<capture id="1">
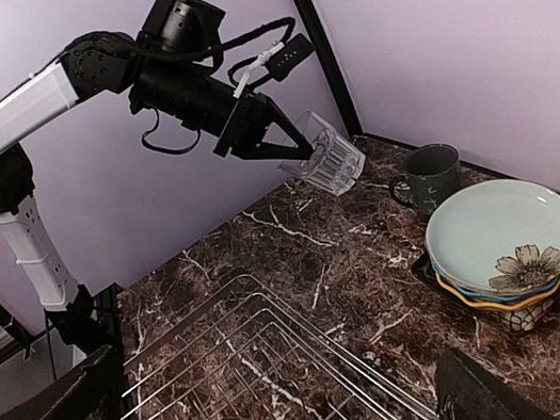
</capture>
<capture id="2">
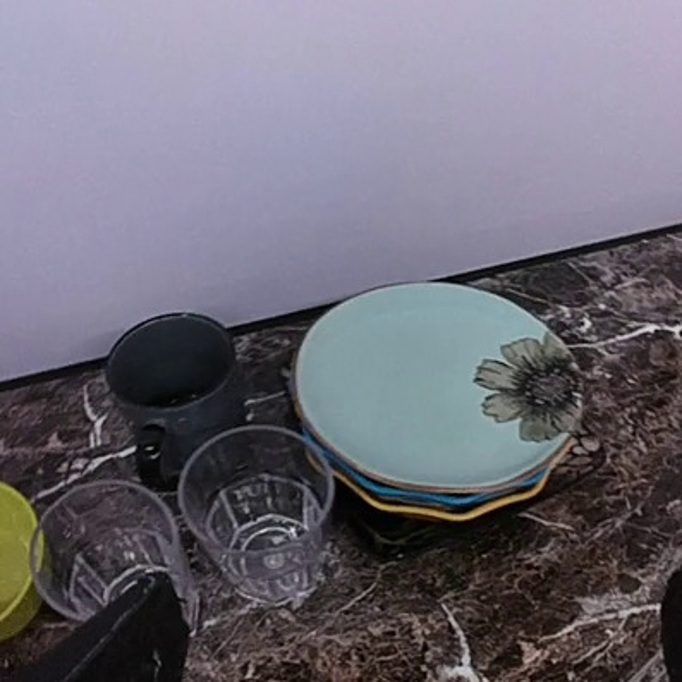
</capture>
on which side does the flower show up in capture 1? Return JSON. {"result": "right"}
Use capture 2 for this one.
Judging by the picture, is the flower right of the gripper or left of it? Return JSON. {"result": "right"}
